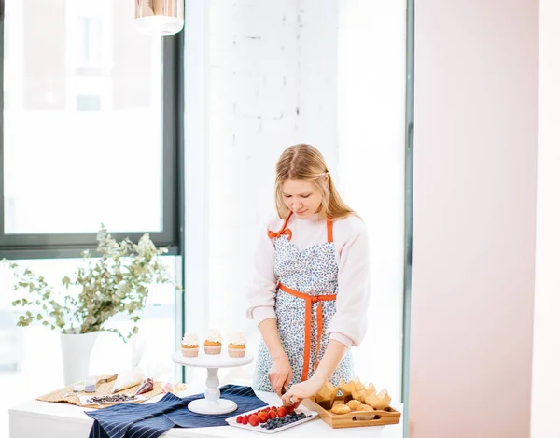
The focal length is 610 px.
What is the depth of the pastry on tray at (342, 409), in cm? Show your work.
Edge pixels: (331, 409), (351, 409)
True size ≈ 5.1 cm
Apparent size = 351 - 331 = 20 px
Distance = focal length * true size / apparent size = 610 * 5.1 / 20 = 155.6 cm
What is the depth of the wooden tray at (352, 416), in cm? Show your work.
Edge pixels: (302, 403), (400, 413)
True size ≈ 25.4 cm
Apparent size = sqrt((400 - 302)^2 + (413 - 403)^2) = 99 px
Distance = focal length * true size / apparent size = 610 * 25.4 / 99 = 156.5 cm
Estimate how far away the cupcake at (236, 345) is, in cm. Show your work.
Edge pixels: (237, 333), (237, 357)
True size ≈ 6.8 cm
Apparent size = 357 - 333 = 24 px
Distance = focal length * true size / apparent size = 610 * 6.8 / 24 = 172.8 cm
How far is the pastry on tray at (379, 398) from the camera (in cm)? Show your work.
Edge pixels: (365, 399), (390, 399)
True size ≈ 6.7 cm
Apparent size = 390 - 365 = 25 px
Distance = focal length * true size / apparent size = 610 * 6.7 / 25 = 163.5 cm
